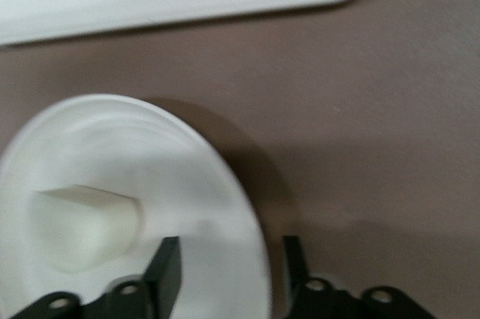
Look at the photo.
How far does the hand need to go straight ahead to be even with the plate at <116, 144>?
The plate at <116, 144>: 2 in.
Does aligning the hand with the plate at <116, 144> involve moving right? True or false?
false
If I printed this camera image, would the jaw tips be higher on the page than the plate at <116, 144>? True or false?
False.
